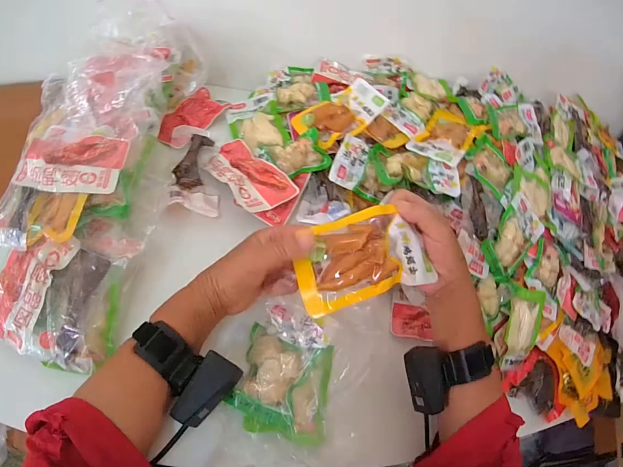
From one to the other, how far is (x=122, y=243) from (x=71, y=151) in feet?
0.397

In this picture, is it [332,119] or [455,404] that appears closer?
[455,404]

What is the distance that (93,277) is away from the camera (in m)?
0.273

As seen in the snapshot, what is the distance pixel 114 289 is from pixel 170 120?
310 mm

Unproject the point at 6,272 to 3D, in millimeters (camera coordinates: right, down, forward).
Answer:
(-306, 32, 239)

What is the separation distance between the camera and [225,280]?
283mm

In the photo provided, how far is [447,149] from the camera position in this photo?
467 millimetres

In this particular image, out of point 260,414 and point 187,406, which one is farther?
point 260,414

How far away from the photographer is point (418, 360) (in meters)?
0.306

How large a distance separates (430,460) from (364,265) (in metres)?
0.212

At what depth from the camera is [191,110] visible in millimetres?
495

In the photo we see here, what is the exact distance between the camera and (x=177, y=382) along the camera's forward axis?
0.246 meters

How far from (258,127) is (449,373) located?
0.422 m

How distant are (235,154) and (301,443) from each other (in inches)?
14.67

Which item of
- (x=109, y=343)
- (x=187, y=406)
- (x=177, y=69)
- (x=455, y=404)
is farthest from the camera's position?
(x=177, y=69)

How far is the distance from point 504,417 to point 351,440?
161 millimetres

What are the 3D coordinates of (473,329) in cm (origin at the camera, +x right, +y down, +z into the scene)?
(16.6, 9.4, 30.9)

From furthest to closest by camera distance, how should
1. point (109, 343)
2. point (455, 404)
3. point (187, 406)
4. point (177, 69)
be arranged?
1. point (177, 69)
2. point (455, 404)
3. point (109, 343)
4. point (187, 406)

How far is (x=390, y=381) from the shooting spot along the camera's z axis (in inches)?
13.40

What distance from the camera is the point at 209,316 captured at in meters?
0.284

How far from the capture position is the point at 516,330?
0.394 m

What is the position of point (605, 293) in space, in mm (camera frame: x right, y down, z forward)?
(580, 98, 470)

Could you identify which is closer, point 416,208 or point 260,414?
point 260,414
